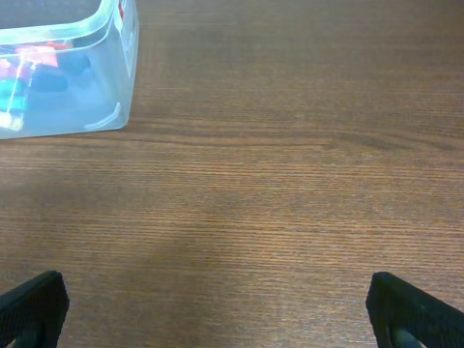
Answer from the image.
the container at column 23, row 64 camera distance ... 203 mm
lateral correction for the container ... 126 mm to the left
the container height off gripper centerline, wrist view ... 51 mm up
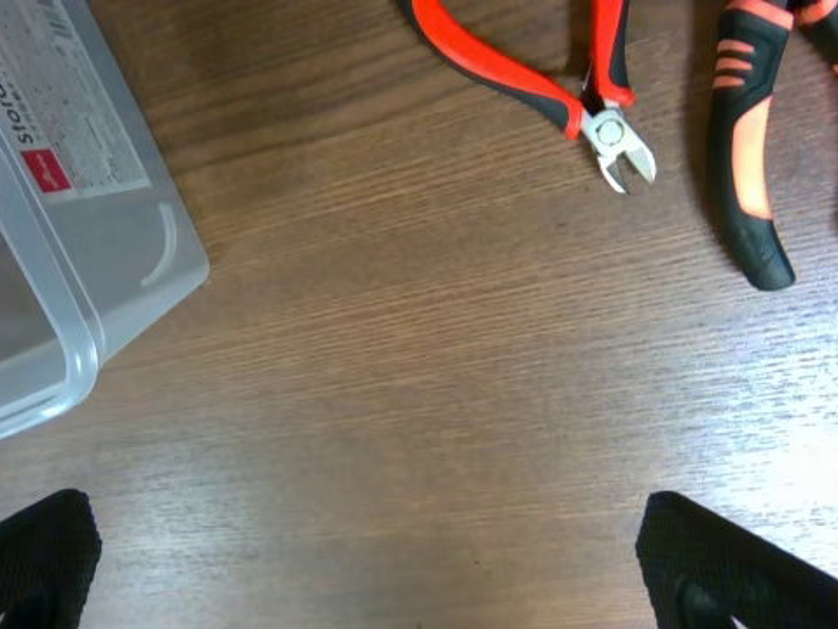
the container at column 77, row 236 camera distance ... 158 mm
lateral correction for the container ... 81 mm to the left
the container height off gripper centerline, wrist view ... 25 mm up
